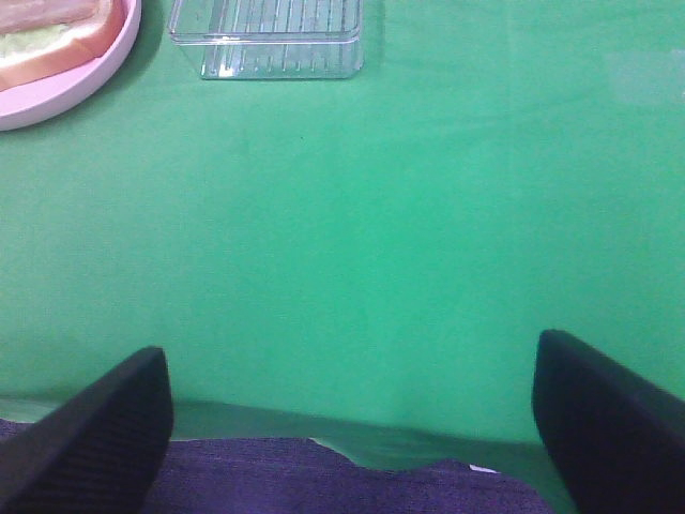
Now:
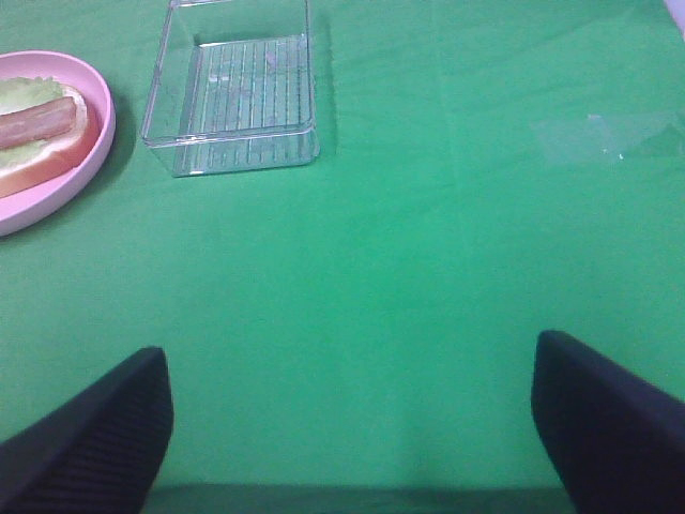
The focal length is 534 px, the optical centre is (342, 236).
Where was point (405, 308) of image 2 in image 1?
[437, 250]
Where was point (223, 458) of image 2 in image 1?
[237, 381]
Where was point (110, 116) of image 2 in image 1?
[136, 2]
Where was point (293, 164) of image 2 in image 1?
[332, 76]
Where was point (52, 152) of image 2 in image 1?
[73, 39]
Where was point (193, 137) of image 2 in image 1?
[224, 37]
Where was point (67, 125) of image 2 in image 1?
[90, 10]
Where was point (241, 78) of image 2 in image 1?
out of view
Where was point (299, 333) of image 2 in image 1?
[323, 264]
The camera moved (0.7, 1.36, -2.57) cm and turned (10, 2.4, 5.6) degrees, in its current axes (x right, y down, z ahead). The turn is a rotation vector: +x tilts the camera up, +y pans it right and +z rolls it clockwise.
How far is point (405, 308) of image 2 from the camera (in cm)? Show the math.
In image 1: (437, 250)
Lens distortion: small
Corrected for the turn = (437, 250) rotated by (-10, -2.4, -5.6) degrees = (421, 336)
Parallax in y = 336 - 308 = 28 px
Pixels from centre = 336 - 236 = 100 px
Depth = (focal length × move down - pixels from centre × move ahead) / parallax = (534 × 1.36 - 100 × (-2.57)) / 28 = (726.24 - (-257)) / 28 = 983.24 / 28 = 35.1 cm
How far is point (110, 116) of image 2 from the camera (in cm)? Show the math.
In image 1: (136, 2)
Lens distortion: small
Corrected for the turn = (136, 2) rotated by (-10, -2.4, -5.6) degrees = (105, 124)
Parallax in y = 124 - 116 = 8 px, too small to triangulate
Estimated depth ≈ 45.0 cm
